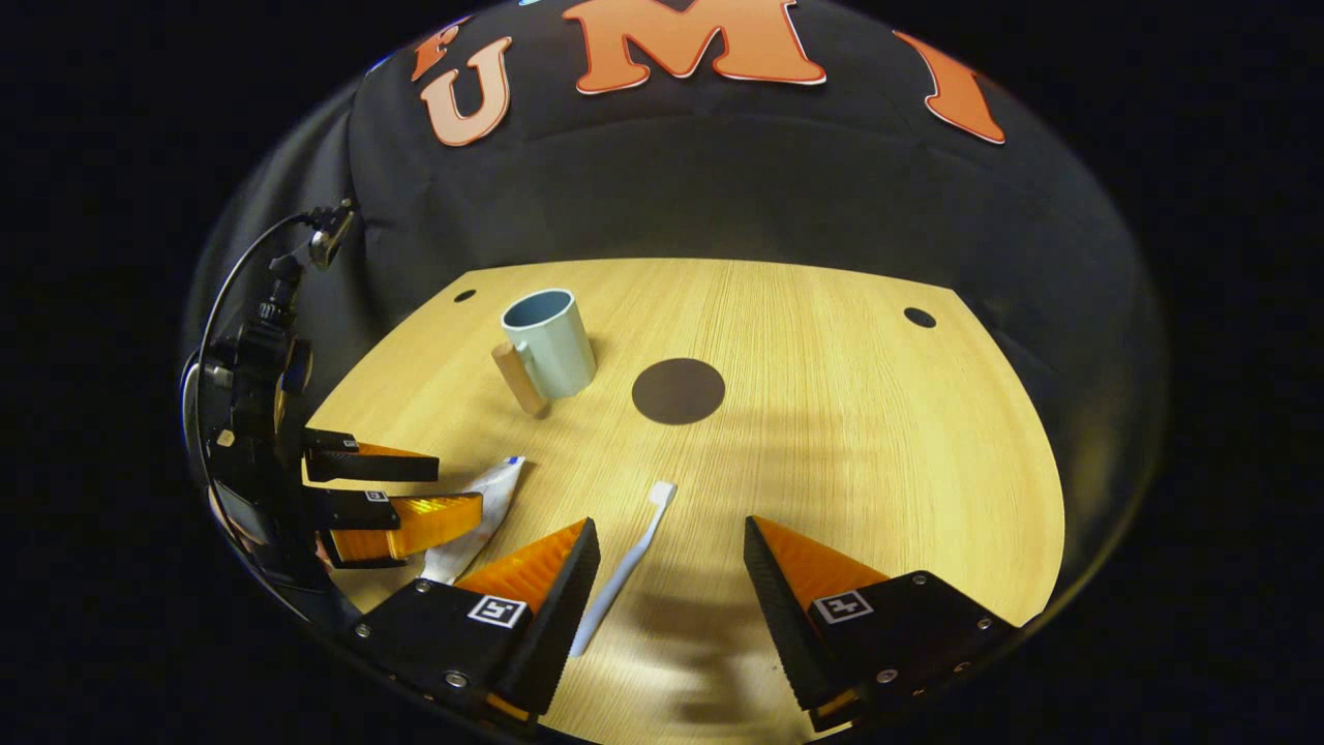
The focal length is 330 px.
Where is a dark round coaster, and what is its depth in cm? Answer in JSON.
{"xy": [678, 391], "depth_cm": 30.9}
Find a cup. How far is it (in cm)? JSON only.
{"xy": [549, 343], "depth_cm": 27.4}
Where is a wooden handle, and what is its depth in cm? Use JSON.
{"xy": [508, 360], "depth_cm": 23.7}
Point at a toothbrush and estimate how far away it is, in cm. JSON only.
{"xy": [664, 489], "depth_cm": 22.9}
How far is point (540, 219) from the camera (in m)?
0.552
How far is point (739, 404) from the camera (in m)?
0.291
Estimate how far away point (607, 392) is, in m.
0.318
